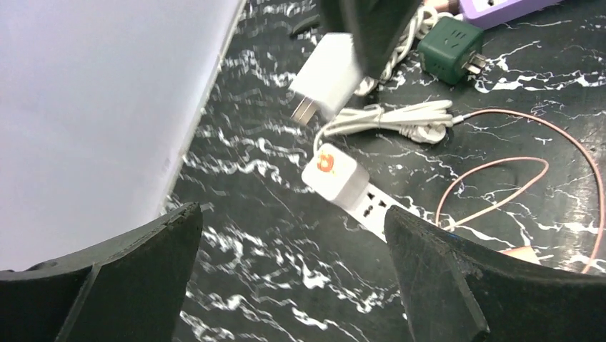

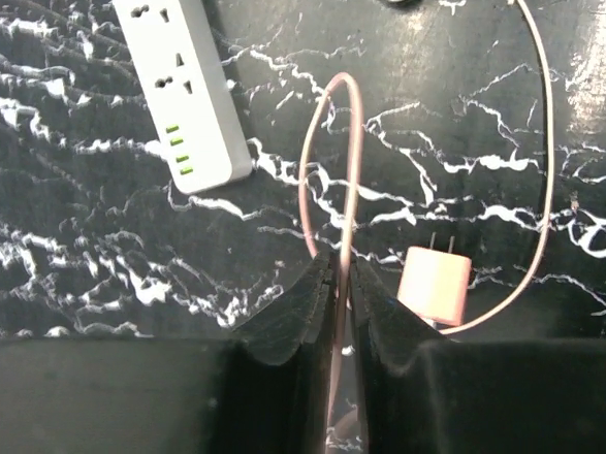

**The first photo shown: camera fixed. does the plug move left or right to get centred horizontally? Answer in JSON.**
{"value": "left"}

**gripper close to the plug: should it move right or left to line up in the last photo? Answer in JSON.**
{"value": "right"}

